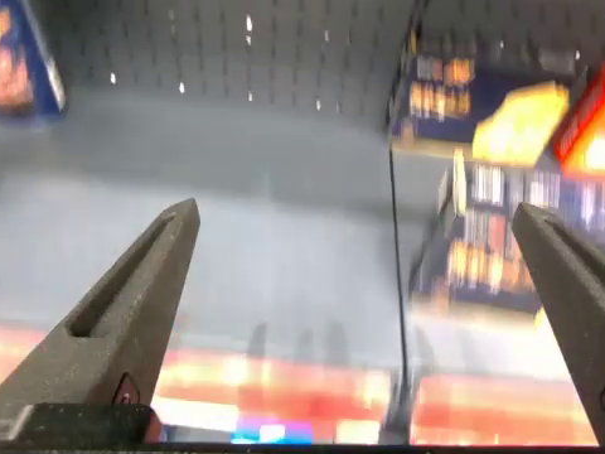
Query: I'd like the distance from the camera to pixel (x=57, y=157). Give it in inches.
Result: 15.4 inches
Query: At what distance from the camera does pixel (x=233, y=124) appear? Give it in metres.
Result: 0.448 metres
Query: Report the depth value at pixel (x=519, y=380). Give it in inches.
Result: 10.4 inches
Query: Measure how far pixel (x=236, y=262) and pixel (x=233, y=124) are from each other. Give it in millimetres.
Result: 188 millimetres
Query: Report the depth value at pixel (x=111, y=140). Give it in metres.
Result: 0.414 metres
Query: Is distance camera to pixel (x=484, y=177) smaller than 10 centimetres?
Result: no
